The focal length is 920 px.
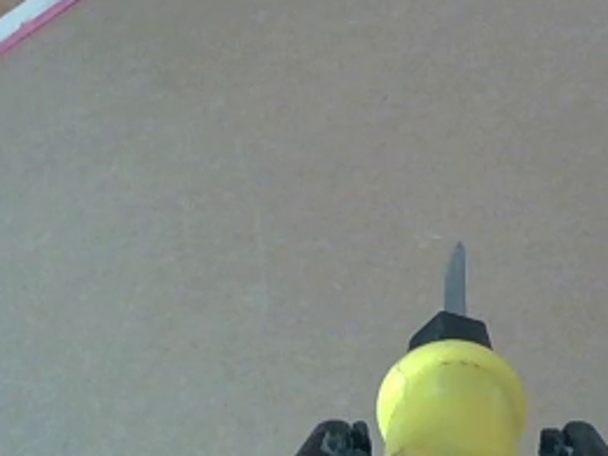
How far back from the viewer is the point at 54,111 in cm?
41.3

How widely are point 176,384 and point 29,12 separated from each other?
8.24 inches

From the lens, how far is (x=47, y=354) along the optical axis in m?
0.361

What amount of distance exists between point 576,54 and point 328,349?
135 mm

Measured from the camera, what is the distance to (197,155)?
0.369 meters

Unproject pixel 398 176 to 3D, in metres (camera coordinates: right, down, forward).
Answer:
(0.034, -0.019, 0.327)

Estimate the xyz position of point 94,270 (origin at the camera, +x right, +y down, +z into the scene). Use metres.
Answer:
(-0.079, 0.015, 0.367)

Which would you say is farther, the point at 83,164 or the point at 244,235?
the point at 83,164

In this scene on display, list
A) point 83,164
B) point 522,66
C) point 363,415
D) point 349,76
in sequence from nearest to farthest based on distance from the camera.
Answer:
point 363,415, point 522,66, point 349,76, point 83,164

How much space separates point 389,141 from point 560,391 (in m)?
0.111

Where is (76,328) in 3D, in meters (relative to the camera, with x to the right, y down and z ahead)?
(-0.083, 0.036, 0.360)

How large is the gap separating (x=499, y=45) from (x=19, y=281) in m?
0.209

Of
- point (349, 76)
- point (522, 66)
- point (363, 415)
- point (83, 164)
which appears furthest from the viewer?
point (83, 164)

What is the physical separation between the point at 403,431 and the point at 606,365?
185 mm

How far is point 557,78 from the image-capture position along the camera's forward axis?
1.035ft

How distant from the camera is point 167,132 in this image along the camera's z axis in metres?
0.379

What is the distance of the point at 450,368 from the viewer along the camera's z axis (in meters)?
0.116

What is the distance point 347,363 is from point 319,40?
0.133 metres

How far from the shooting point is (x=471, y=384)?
4.44 inches

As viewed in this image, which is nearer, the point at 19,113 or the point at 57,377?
the point at 57,377

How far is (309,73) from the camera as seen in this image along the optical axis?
14.23 inches

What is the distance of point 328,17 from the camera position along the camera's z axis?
369mm

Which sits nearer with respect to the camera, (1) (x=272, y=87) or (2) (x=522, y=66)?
(2) (x=522, y=66)
